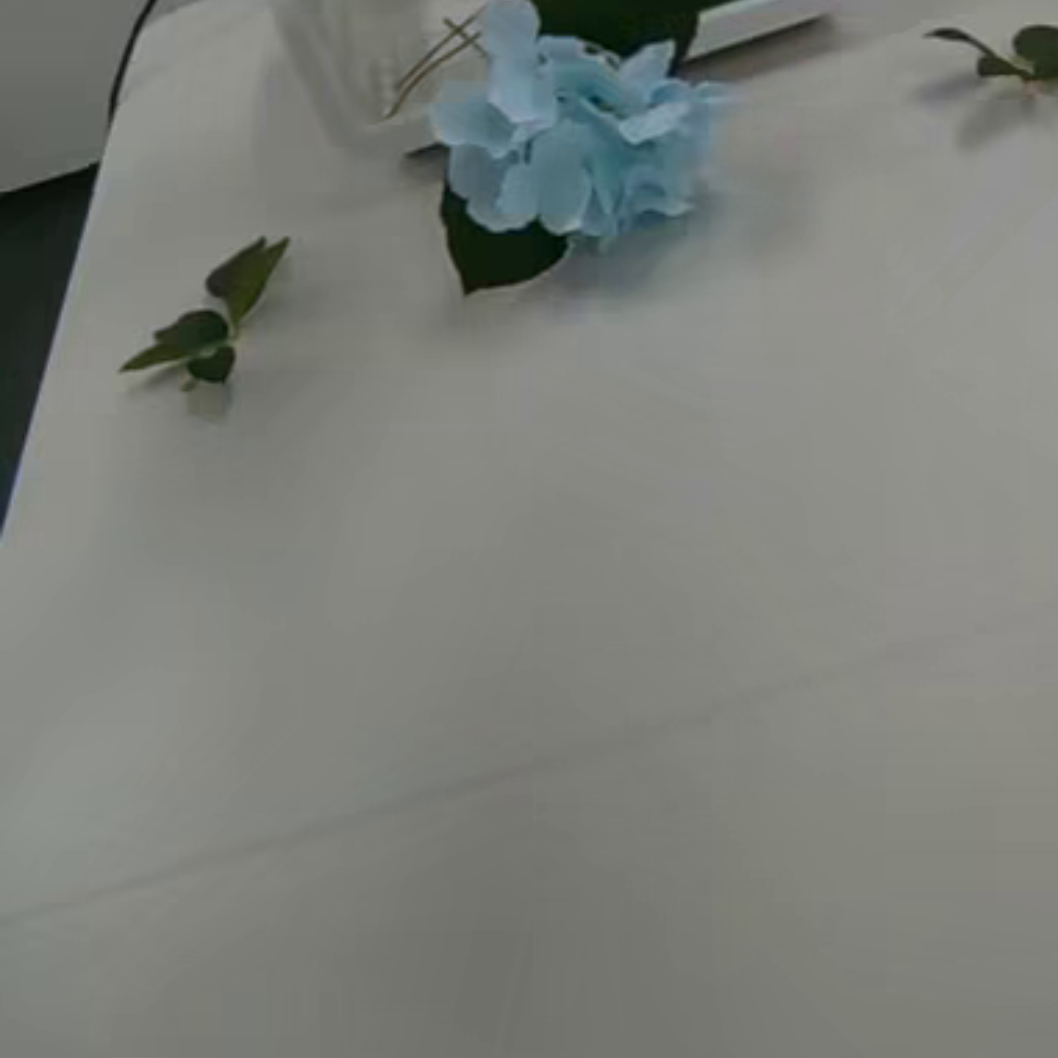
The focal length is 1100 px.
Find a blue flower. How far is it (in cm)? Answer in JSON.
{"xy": [567, 137], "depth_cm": 53.8}
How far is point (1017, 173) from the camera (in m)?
0.569
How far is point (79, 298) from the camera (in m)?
0.706
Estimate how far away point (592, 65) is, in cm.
53.4
